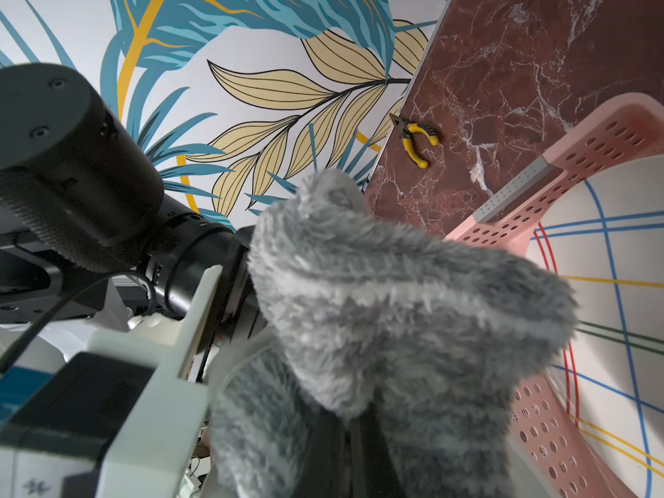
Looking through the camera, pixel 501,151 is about 35 cm away.
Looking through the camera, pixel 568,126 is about 28 cm away.
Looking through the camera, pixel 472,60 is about 39 cm away.
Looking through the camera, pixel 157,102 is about 48 cm away.
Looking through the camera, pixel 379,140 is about 65 cm away.
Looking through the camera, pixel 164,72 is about 45 cm away.
